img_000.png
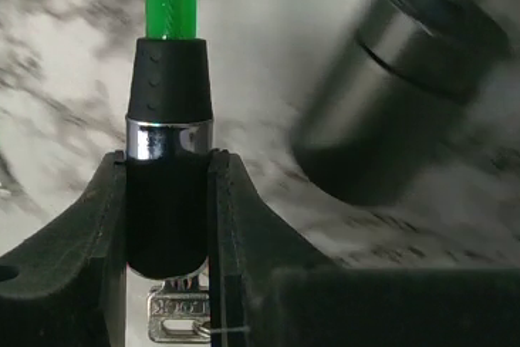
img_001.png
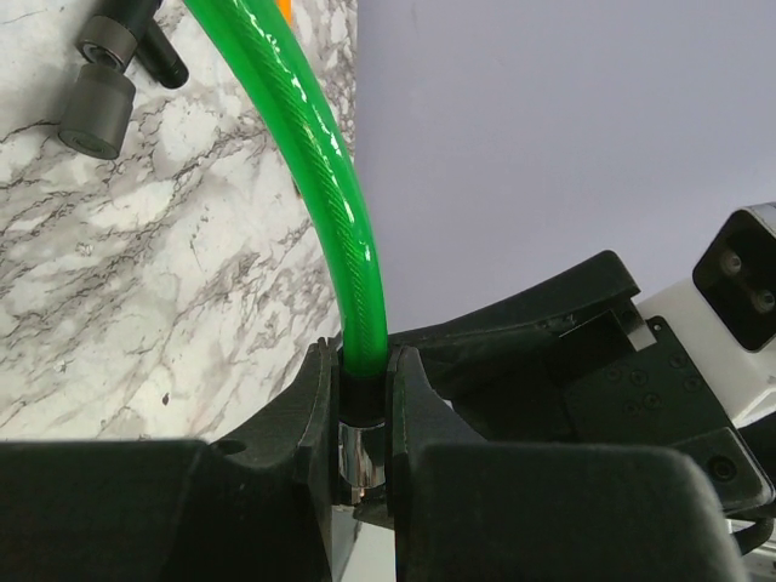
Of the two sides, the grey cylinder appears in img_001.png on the left.
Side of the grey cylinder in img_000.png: right.
